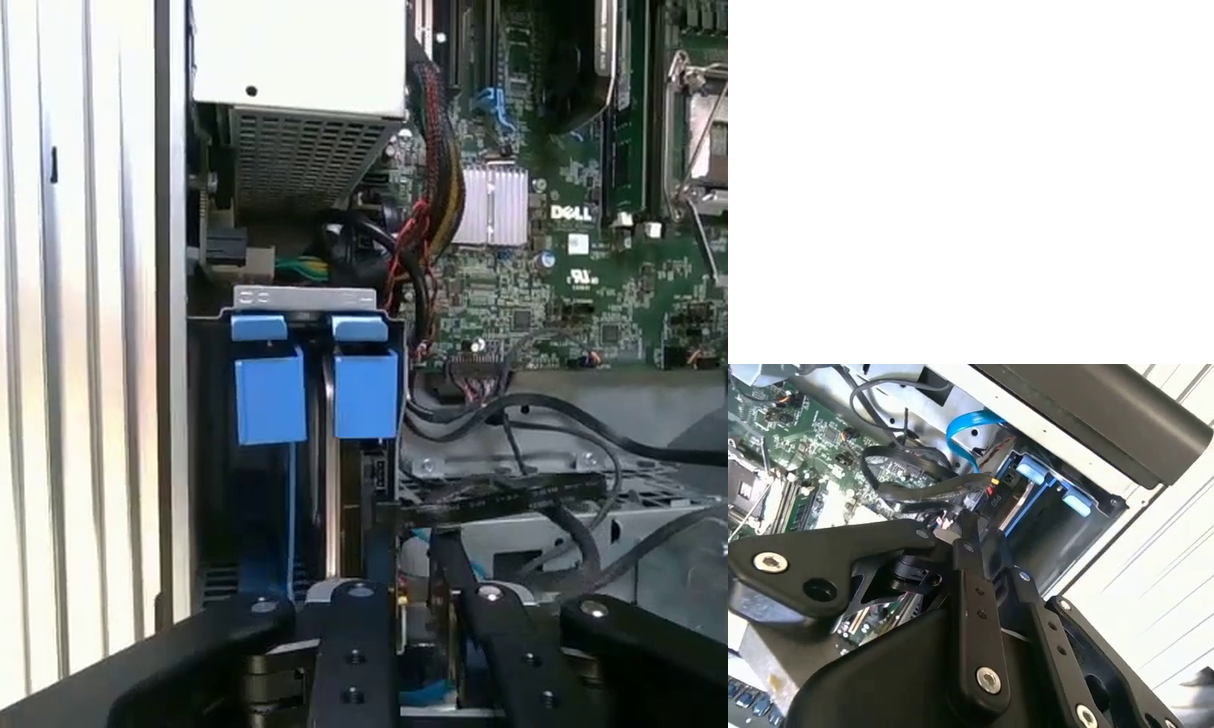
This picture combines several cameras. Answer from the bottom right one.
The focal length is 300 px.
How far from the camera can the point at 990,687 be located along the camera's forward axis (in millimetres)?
64

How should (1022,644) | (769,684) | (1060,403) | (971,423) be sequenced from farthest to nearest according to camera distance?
(971,423) → (1060,403) → (1022,644) → (769,684)

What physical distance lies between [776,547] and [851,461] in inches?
11.14

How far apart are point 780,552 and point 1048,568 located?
6.79 inches

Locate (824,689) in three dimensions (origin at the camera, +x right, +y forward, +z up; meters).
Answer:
(-0.027, 0.056, -0.027)

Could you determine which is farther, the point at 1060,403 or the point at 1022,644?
the point at 1060,403

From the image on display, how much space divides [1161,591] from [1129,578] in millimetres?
40

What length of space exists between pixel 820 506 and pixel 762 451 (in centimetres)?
8.4

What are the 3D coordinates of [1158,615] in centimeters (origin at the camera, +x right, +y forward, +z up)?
(22.6, 35.8, -8.6)

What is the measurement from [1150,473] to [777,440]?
36.9 centimetres

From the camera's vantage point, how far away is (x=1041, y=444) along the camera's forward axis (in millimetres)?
147

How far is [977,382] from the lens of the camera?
0.141 metres

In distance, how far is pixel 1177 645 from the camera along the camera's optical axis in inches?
14.59

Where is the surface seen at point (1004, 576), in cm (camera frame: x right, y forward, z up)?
(1.4, 12.4, -1.3)

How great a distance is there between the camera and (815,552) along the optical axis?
0.257ft

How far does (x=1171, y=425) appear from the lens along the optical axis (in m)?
0.138

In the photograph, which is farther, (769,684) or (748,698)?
(748,698)

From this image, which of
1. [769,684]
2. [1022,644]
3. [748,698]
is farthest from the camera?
[748,698]

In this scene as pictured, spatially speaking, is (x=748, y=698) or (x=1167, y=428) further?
(x=748, y=698)

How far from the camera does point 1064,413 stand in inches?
5.51

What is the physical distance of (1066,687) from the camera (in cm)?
7.1

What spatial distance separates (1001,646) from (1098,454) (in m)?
0.112

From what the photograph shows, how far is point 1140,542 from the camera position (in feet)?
1.066
